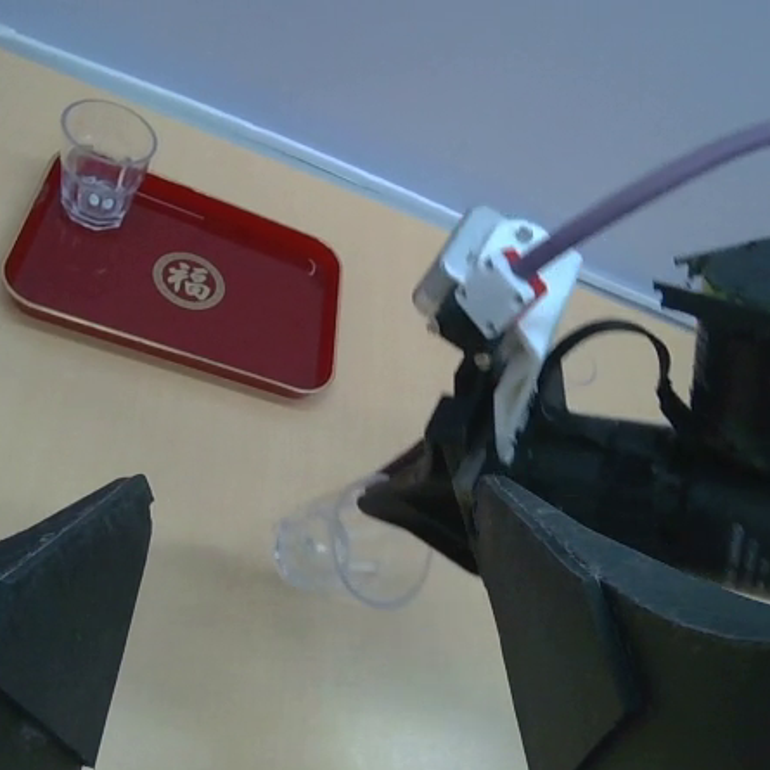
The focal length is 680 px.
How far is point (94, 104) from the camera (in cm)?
47.1
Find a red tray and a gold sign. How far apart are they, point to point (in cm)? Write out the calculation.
Red tray: at (282, 320), depth ≈ 54.0 cm
Gold sign: at (191, 281), depth ≈ 52.0 cm
Difference in the image plane ≈ 7.4 cm
Depth difference = 54.0 − 52.0 = 2.0 cm
Distance = √(difference in the image plane² + depth difference²) = √(7.4² + 2.0²) = 7.7 cm
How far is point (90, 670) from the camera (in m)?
0.115
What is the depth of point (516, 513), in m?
0.120
